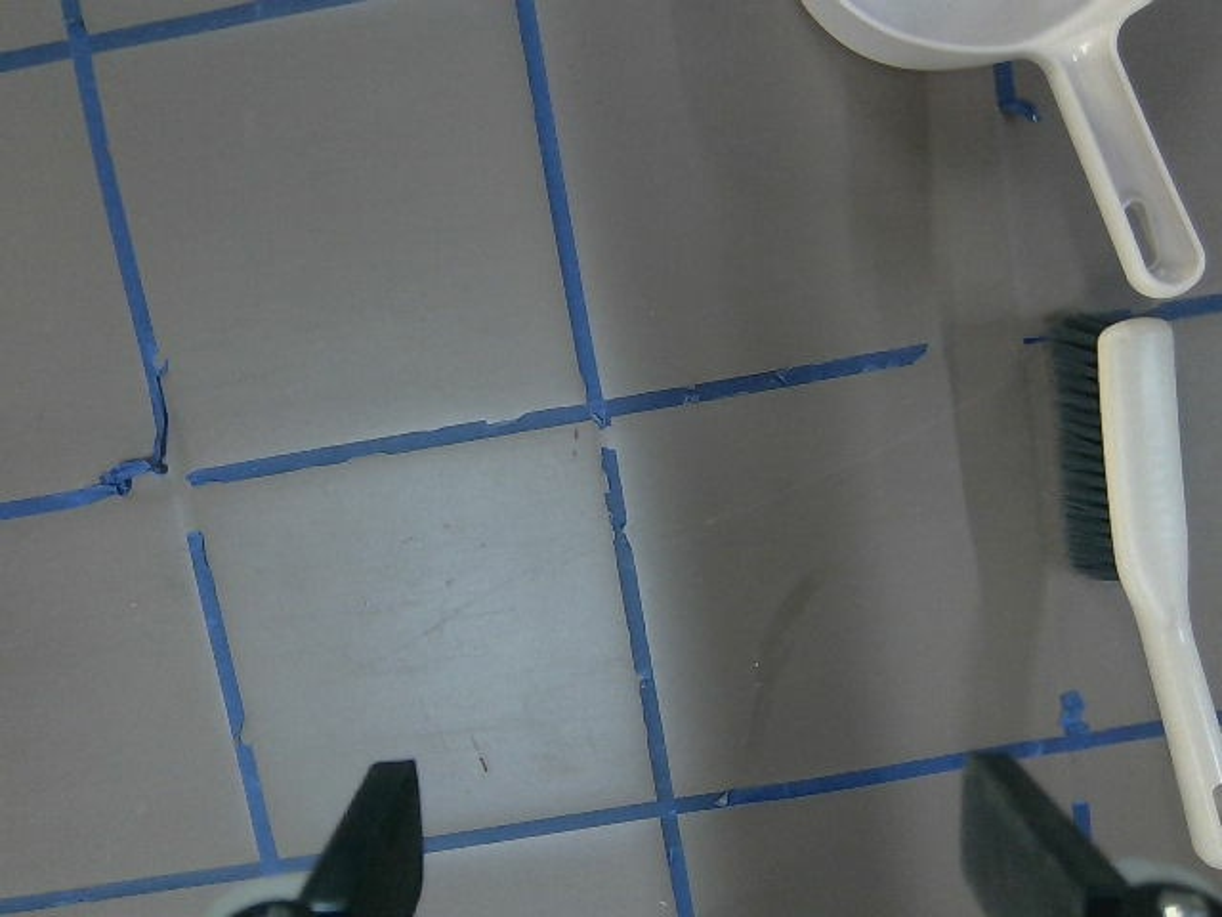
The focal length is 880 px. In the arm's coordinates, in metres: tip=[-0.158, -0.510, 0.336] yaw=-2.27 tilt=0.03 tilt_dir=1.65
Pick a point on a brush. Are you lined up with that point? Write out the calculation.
Brush: at (1146, 575)
Spot straight below the gripper: (649, 488)
Offset right in the image ≈ 0.258 m
Offset up in the image ≈ -0.041 m
Image right, in the arm's axes = (cos(yaw), sin(yaw)) = (cos(-2.27), sin(-2.27)) = (-0.644, -0.765)
Image up, in the arm's axes = (-sin(yaw), cos(yaw)) = (0.765, -0.644)
Move = offset right × image right + offset up × image up = 0.258 × (-0.644, -0.765) + (-0.041) × (0.765, -0.644) = (-0.198, -0.171) m
Target = tip + move = (-0.158, -0.510) + (-0.198, -0.171) = (-0.356, -0.681) m
Distance to move = √((-0.198)² + (-0.171)²) = 0.262 m
Lined up (within 0.02 m)? 0.262 ≥ 0.02, so no
